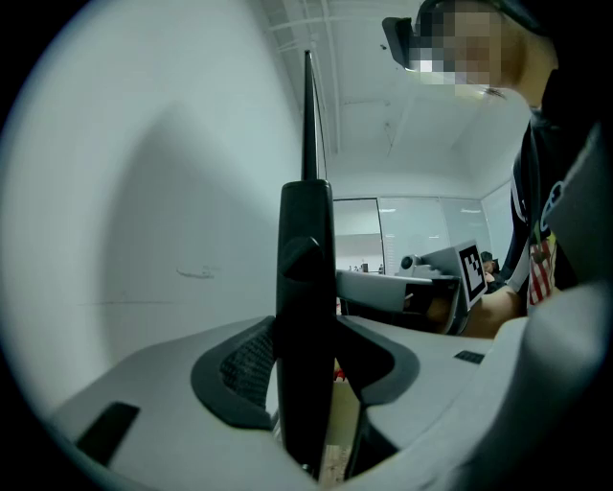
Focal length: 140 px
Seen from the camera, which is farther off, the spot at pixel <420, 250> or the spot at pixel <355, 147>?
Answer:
the spot at pixel <355, 147>
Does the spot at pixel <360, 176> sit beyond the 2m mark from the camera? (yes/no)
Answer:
yes
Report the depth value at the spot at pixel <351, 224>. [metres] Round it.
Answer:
2.4m
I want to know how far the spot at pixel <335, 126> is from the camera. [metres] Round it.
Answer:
2.0m
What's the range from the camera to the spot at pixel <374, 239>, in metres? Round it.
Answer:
2.3m
